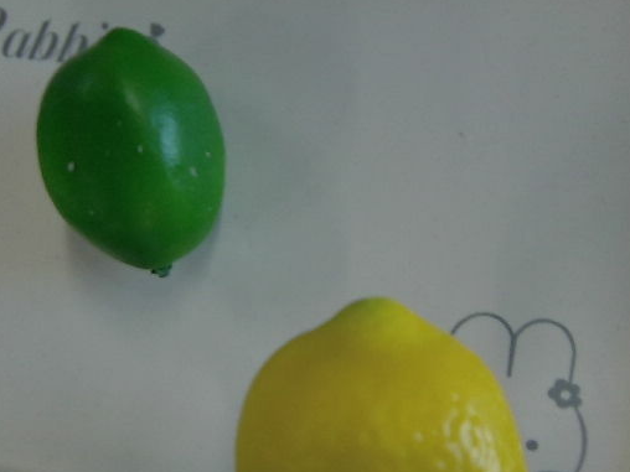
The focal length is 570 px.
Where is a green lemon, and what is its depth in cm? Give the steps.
Position in the image: (130, 148)
Edge pixels: (60, 68), (209, 234)
Span in pixels = √((209 − 60)² + (234 − 68)²) = 223 px
Actual span ≈ 6.4 cm
Distance from the camera = focal length × actual span ÷ span in pixels = 570 × 6.4 ÷ 223 = 16.4 cm
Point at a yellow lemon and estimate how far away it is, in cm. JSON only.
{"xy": [381, 424], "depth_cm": 12.6}
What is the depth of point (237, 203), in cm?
20.2
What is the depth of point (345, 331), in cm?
15.9
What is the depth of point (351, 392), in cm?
13.3
